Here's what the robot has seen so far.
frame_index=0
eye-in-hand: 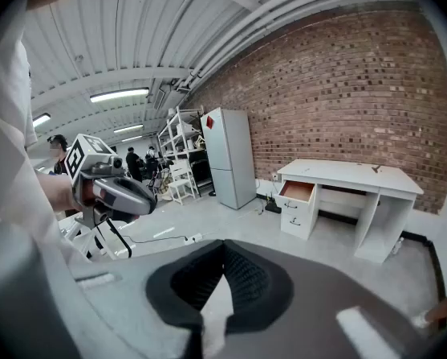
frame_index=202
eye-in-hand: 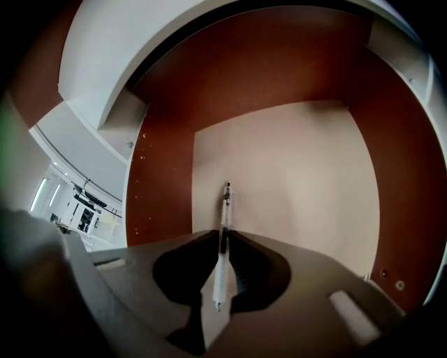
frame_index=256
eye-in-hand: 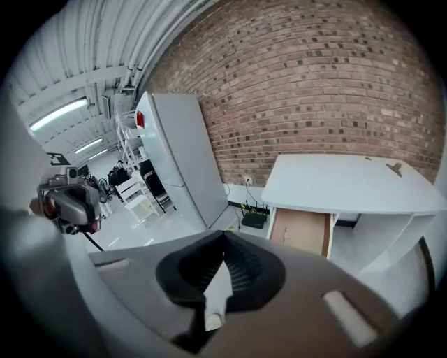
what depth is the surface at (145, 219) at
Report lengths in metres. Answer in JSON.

{"estimate_m": 1.71}

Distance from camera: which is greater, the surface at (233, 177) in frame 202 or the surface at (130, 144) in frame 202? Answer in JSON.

{"estimate": "surface at (233, 177) in frame 202"}

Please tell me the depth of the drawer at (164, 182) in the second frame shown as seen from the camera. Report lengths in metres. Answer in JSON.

{"estimate_m": 0.12}

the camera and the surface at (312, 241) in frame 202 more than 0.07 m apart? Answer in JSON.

{"estimate": true}

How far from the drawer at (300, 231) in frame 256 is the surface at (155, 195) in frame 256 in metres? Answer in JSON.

{"estimate_m": 2.10}

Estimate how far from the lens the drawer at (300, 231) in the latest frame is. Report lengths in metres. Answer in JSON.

{"estimate_m": 0.45}

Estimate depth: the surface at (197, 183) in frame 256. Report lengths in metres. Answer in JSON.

{"estimate_m": 1.09}

